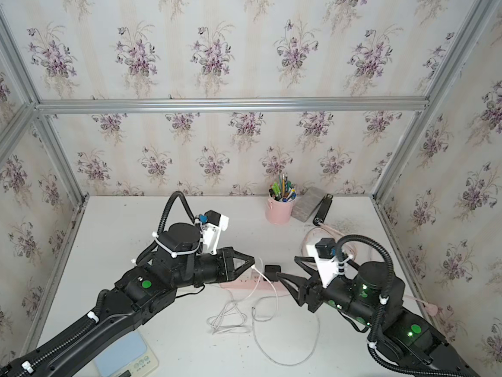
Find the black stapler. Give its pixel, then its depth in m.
(325, 203), 1.188 m
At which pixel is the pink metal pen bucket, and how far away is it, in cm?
(278, 212), 111.4 cm
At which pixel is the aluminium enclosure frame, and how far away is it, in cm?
(37, 109), 93.1 cm
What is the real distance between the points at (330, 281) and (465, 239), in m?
0.54
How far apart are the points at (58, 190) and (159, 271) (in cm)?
76.6
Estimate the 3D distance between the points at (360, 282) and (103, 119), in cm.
89.8
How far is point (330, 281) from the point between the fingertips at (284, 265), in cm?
11.1
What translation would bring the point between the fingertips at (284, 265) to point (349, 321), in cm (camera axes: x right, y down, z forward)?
10.8, 9.8, -8.1
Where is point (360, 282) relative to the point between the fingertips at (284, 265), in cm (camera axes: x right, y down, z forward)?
9.1, 0.8, -16.7
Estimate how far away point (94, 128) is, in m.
1.04
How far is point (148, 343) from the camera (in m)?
0.86
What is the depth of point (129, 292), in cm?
50.7
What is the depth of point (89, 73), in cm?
90.7
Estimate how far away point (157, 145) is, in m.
1.09
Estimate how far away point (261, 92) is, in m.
0.97
